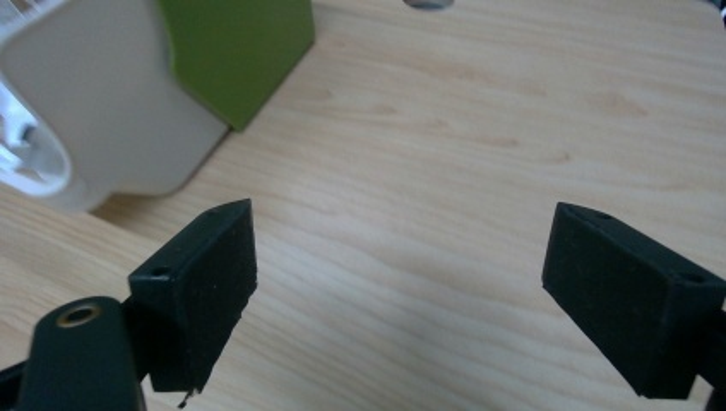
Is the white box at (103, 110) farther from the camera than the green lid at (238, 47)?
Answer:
no
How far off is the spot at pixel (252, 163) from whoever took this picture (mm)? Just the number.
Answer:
236
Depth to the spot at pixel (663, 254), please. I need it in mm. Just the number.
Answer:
68
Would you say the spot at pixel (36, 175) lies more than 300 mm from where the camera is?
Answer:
no
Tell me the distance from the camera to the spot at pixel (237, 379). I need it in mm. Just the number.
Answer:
165
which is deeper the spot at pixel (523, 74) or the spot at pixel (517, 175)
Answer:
spot at pixel (523, 74)
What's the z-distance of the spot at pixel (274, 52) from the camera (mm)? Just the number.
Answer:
263
